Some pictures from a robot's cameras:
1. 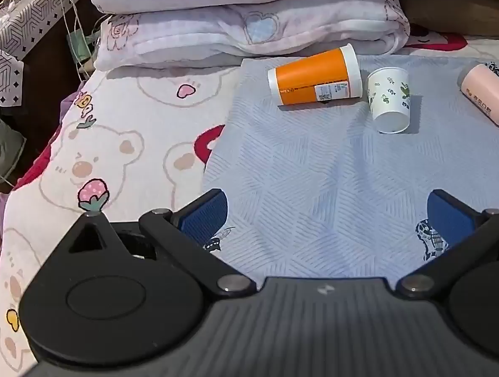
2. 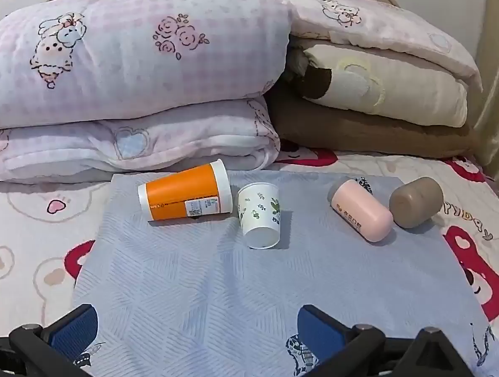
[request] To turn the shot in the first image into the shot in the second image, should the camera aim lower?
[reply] no
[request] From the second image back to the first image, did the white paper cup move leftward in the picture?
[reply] no
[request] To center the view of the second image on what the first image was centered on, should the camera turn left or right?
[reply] left
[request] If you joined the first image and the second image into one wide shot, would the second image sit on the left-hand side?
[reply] no
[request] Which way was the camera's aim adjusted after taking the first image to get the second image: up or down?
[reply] up
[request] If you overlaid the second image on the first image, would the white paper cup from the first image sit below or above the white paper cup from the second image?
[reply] above
